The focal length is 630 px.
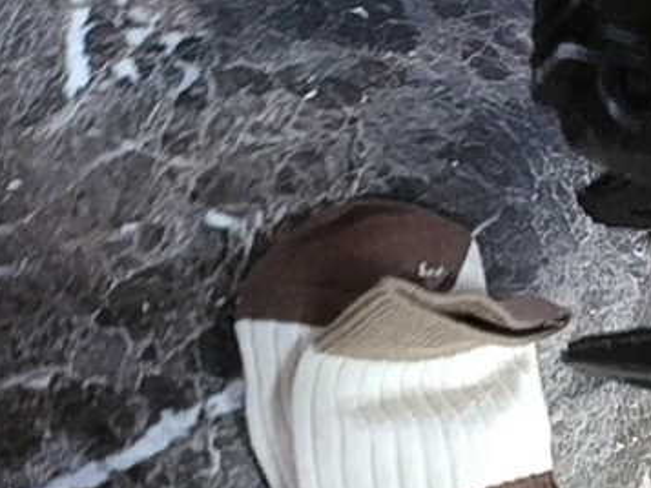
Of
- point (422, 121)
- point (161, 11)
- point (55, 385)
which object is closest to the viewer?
point (55, 385)

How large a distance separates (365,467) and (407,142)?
0.10m

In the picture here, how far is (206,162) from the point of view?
0.16 m

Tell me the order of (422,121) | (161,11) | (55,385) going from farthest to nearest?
(422,121), (161,11), (55,385)

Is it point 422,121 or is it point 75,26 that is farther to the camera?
point 422,121

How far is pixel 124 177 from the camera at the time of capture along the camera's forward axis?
155mm

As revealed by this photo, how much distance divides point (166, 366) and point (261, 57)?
9.0 cm

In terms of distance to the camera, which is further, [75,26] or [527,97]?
[527,97]

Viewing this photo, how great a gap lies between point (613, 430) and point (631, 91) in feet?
0.60

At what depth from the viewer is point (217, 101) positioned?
6.58 inches

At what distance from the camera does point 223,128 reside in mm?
167

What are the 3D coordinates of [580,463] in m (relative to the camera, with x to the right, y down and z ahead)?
(0.087, 0.076, 0.195)

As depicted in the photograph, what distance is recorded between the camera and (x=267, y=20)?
6.94 inches

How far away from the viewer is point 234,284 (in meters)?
0.16

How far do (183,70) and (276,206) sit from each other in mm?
46

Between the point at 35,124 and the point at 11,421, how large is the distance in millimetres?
75

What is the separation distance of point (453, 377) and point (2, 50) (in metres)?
0.15

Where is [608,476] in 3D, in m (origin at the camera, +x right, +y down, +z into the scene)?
(0.101, 0.084, 0.199)

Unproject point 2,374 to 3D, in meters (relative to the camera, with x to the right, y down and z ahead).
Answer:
(-0.078, 0.032, 0.136)

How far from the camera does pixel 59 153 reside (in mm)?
149

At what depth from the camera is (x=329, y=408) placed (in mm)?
152

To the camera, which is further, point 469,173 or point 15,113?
point 469,173

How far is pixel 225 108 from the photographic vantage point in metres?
0.17
